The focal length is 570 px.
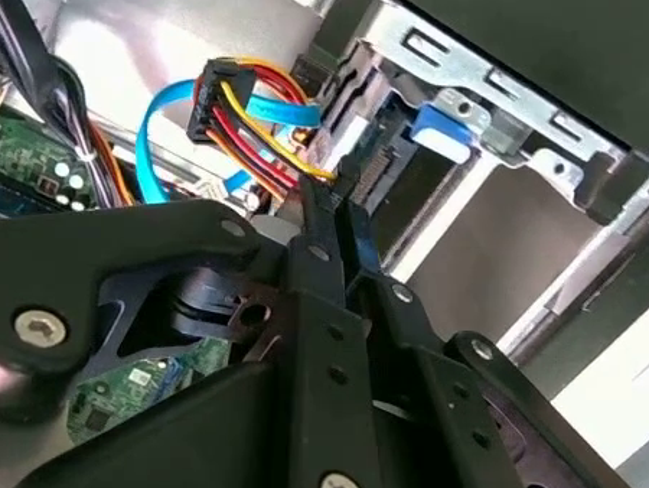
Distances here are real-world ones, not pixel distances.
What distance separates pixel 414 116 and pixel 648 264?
8.1 centimetres

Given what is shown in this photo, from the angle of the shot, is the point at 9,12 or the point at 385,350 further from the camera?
the point at 9,12

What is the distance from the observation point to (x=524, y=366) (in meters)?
0.19

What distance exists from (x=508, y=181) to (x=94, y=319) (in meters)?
0.24

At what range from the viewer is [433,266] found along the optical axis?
0.31 metres

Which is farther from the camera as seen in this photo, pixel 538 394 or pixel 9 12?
pixel 9 12

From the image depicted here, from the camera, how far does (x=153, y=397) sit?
1.301 feet

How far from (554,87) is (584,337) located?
0.08m

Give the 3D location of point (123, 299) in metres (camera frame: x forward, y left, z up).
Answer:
(0.091, 0.033, -0.009)

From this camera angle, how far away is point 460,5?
0.14 metres

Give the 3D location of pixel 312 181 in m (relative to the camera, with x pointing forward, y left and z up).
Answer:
(0.155, 0.003, 0.017)

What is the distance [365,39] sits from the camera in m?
0.14

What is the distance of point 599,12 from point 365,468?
0.12m

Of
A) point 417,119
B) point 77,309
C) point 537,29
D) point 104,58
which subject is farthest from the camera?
point 104,58

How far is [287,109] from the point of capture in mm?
204

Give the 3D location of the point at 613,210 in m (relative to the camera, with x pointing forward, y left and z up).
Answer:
(0.170, -0.083, 0.010)

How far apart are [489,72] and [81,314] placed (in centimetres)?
11.8

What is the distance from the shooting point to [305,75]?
275 mm

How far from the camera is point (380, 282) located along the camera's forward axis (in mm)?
134

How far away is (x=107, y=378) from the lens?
38.5cm

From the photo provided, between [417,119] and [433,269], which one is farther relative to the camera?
[433,269]

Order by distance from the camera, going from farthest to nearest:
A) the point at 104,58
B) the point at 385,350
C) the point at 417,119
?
the point at 104,58
the point at 417,119
the point at 385,350

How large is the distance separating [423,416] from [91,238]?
0.196 feet
